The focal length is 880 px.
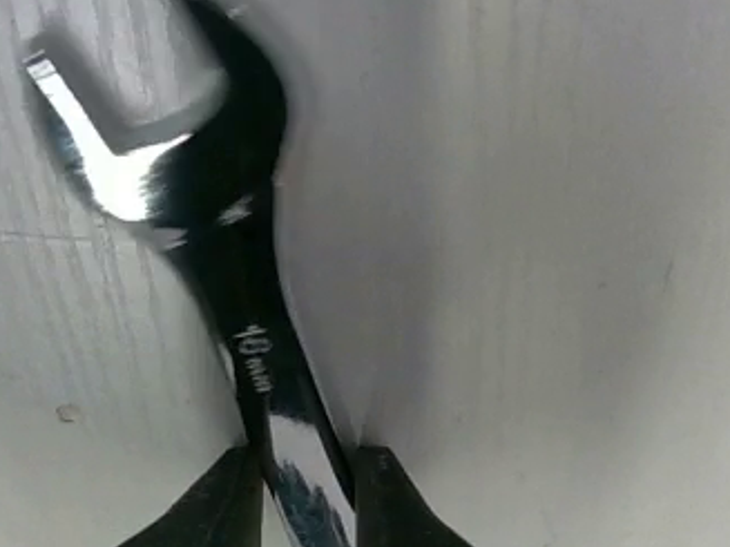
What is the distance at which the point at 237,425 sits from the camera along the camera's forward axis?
0.142 m

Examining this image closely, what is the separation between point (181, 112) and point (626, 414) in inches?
3.43

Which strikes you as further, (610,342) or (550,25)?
(610,342)

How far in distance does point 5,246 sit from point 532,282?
0.076 metres

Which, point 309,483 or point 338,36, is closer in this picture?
point 338,36

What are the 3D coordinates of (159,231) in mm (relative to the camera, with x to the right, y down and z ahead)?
(-28, -6, 121)

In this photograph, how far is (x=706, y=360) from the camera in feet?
0.465

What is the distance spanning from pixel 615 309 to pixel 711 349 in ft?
0.064

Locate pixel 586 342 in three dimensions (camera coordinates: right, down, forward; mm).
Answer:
(35, 11, 138)

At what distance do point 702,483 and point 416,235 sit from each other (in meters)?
0.076

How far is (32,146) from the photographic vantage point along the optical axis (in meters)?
0.114

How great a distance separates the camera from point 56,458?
0.468ft

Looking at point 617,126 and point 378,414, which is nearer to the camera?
point 617,126

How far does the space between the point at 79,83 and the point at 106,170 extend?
0.039 ft

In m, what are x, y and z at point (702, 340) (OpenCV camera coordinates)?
(0.053, 0.011, 0.139)

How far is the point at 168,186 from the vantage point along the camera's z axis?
0.387 ft

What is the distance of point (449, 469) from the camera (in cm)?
15.0

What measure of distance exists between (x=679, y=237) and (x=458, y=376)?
39 millimetres

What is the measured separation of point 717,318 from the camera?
5.41 inches

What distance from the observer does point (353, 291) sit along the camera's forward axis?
0.129 metres

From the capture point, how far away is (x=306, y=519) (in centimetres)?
14.9
